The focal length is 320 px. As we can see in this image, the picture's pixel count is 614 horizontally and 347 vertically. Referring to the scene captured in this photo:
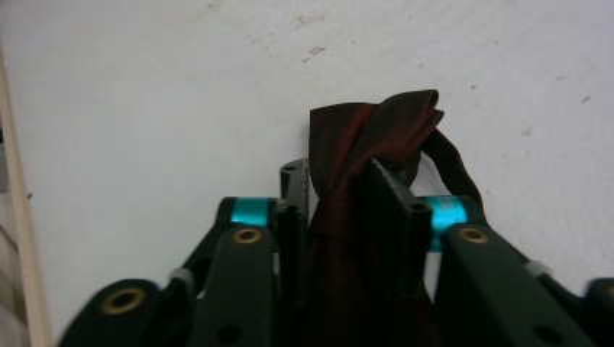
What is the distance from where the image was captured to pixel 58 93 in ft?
0.64

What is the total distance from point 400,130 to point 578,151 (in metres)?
0.08

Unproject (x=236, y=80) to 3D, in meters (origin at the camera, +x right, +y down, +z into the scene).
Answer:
(-0.039, -0.054, 0.179)

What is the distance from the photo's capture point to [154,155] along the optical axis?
0.516ft

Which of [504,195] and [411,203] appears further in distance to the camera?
[504,195]

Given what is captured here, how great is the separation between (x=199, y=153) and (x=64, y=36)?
175 millimetres

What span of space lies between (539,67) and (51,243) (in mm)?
240

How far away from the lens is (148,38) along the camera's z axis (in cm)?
21.5

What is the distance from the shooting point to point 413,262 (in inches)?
2.96

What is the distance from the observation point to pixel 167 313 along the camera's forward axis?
0.180 ft

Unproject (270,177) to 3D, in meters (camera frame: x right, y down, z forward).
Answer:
(-0.016, 0.001, 0.141)

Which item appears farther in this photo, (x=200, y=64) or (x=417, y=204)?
(x=200, y=64)

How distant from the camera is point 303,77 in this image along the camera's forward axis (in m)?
0.17

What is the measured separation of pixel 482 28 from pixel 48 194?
0.793 ft

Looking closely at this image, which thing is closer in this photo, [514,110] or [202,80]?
[514,110]

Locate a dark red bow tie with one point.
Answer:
(365, 138)

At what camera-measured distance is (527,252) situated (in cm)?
10.8

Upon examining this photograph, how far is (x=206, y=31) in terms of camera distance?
0.21 metres
